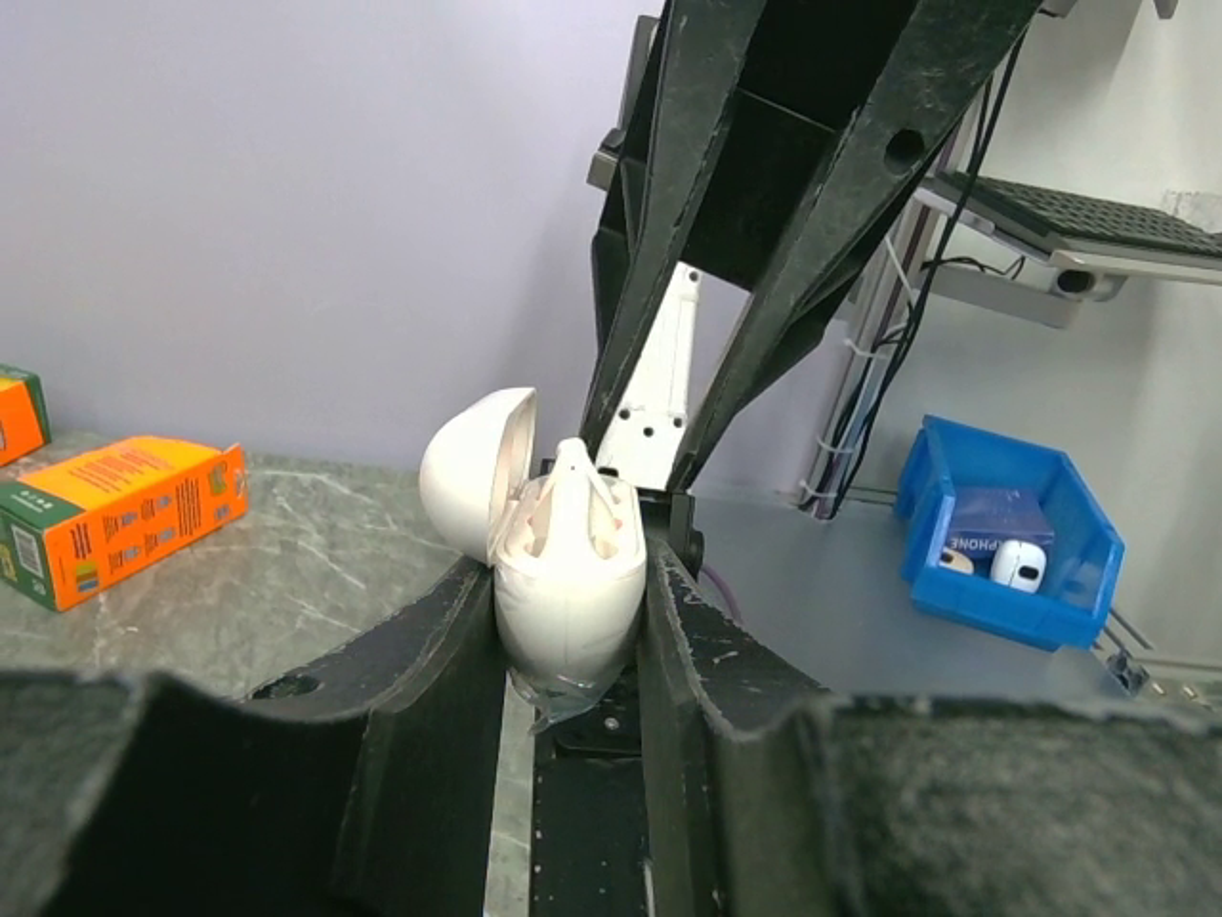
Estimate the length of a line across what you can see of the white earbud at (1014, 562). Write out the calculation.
True span: about 4.6 cm
Opposite edges: (995, 556), (1043, 573)
Span in pixels = sqrt((1043 - 995)^2 + (573 - 556)^2) = 51 px
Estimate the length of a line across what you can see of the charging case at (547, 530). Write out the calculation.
True span: about 4.8 cm
Opposite edges: (476, 405), (622, 662)
Span in pixels = sqrt((622 - 476)^2 + (662 - 405)^2) = 296 px
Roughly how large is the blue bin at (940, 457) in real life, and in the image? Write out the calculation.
True span: about 22.1 cm
Opposite edges: (896, 507), (1119, 568)
Span in pixels = sqrt((1119 - 896)^2 + (568 - 507)^2) = 231 px
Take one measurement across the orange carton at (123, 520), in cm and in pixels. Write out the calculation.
True span: about 9.3 cm
Opposite edges: (98, 451), (140, 567)
Span in pixels = sqrt((140 - 98)^2 + (567 - 451)^2) = 123 px
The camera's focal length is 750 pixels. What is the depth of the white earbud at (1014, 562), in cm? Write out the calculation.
Distance = focal length * true span / span in pixels = 750 * 4.6 / 51 = 67.6 cm
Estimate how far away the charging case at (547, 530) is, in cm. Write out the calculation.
Distance = focal length * true span / span in pixels = 750 * 4.8 / 296 = 12.2 cm
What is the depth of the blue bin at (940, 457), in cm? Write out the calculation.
Distance = focal length * true span / span in pixels = 750 * 22.1 / 231 = 71.8 cm
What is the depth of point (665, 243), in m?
0.152
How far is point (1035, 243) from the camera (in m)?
0.521
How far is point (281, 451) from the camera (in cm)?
78.6
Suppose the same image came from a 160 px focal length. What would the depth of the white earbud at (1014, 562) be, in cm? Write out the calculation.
Distance = focal length * true span / span in pixels = 160 * 4.6 / 51 = 14.4 cm
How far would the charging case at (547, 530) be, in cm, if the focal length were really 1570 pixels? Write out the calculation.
Distance = focal length * true span / span in pixels = 1570 * 4.8 / 296 = 25.5 cm
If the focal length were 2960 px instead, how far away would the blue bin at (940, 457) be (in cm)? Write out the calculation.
Distance = focal length * true span / span in pixels = 2960 * 22.1 / 231 = 283.2 cm
